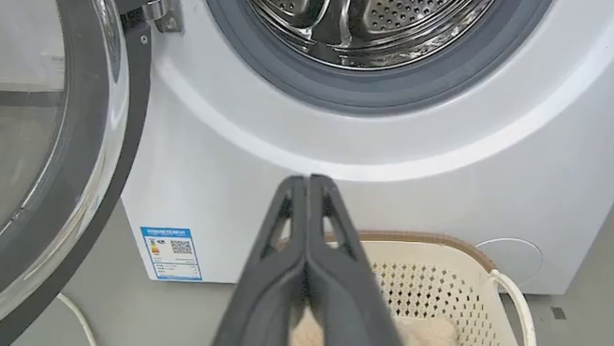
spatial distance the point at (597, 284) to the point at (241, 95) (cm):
62
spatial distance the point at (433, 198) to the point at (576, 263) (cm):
24
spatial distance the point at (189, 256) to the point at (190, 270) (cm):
3
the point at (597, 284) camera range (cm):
70
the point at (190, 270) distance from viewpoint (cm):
66
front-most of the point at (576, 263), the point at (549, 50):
point at (549, 50)
